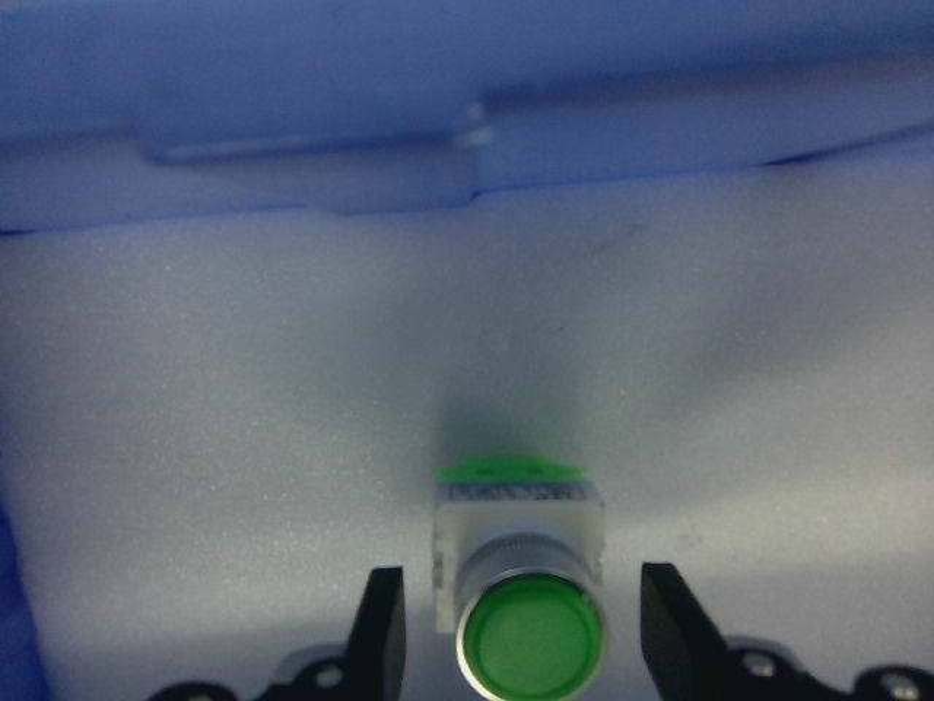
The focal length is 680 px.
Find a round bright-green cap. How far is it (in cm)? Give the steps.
Pixel: (527, 640)
Endpoints: (463, 637), (603, 637)
Apparent size = 603 - 463 = 140 px
True size ~ 3.0 cm
Depth = focal length * true size / apparent size = 680 * 3.0 / 140 = 14.6 cm
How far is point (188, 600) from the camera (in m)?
0.207
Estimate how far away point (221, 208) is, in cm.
18.6
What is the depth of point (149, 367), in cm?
19.6
